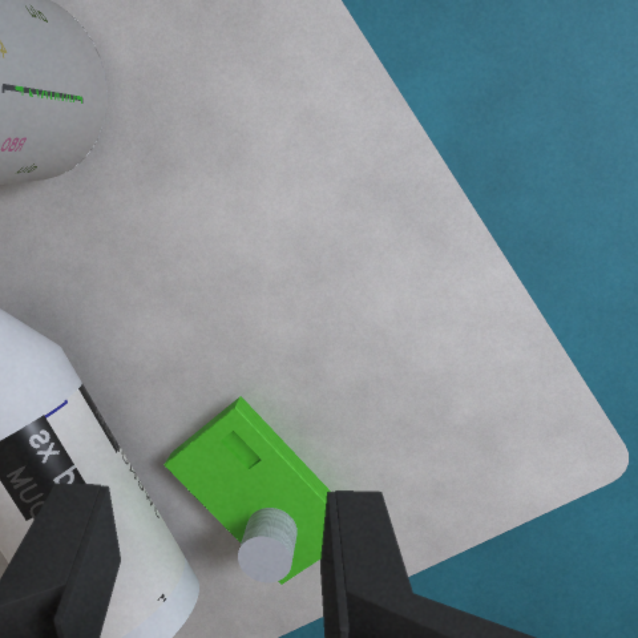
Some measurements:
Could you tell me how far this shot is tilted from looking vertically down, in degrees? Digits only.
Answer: 17
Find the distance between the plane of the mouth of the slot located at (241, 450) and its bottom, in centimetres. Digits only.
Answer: 0.3
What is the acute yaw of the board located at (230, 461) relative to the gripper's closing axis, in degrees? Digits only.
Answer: 46
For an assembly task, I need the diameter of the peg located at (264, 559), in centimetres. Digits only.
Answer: 2.4
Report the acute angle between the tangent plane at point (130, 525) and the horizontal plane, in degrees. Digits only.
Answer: 72
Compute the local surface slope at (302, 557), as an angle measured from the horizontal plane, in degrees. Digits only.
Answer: 0
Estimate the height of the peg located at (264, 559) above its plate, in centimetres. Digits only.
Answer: 2.1
